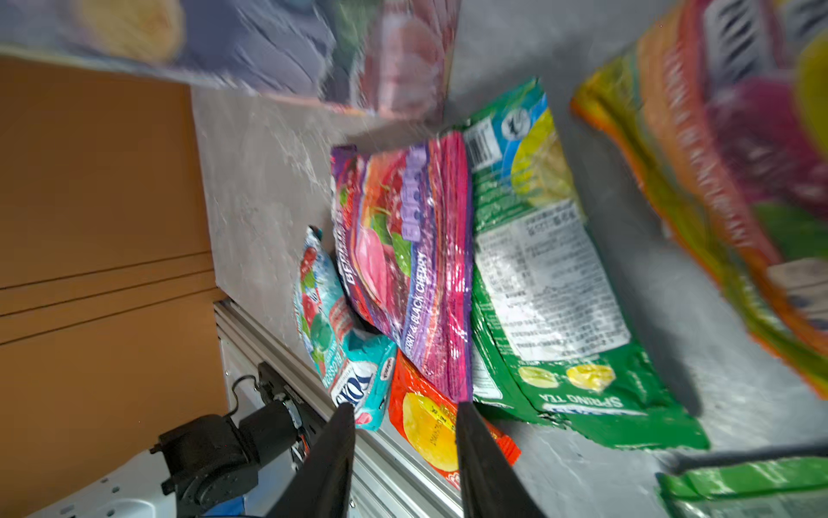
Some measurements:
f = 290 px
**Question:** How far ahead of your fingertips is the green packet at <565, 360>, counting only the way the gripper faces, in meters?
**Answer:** 0.034 meters.

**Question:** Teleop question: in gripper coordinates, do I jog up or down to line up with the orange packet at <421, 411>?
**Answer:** Down.

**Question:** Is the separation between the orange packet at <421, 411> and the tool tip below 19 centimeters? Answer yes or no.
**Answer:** Yes.

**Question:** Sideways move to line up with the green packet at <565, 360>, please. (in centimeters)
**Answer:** Right: 7.1 centimeters.

